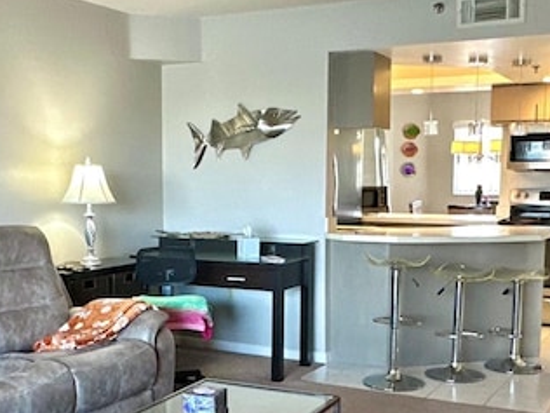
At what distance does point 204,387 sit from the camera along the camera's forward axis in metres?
2.65

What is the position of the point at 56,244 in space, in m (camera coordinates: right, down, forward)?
(-1.38, 0.24, 4.80)

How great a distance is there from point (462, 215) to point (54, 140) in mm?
4660

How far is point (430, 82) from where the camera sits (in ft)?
29.2

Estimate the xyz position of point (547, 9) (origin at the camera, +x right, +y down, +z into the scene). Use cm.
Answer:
(160, -115, 464)

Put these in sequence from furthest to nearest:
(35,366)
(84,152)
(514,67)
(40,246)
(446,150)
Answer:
(446,150) → (514,67) → (84,152) → (40,246) → (35,366)

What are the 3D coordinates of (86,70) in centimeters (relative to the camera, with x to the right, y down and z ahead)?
(-124, -88, 506)

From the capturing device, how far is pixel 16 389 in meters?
2.97

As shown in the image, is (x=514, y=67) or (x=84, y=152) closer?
(x=84, y=152)

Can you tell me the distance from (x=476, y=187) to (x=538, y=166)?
319 cm

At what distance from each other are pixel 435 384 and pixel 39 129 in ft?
9.52

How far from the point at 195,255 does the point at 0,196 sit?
1.30 metres

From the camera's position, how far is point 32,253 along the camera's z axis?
409 centimetres

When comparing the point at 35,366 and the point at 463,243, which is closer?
the point at 35,366

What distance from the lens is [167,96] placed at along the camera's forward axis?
19.0 feet

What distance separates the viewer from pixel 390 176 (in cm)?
1039

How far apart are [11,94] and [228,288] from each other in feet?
5.91

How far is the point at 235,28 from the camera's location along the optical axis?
18.1ft

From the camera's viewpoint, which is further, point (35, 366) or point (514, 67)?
point (514, 67)

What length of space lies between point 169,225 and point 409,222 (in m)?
1.99

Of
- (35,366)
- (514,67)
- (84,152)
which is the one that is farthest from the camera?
(514,67)

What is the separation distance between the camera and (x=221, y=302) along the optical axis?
222 inches

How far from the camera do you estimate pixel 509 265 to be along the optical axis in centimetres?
526
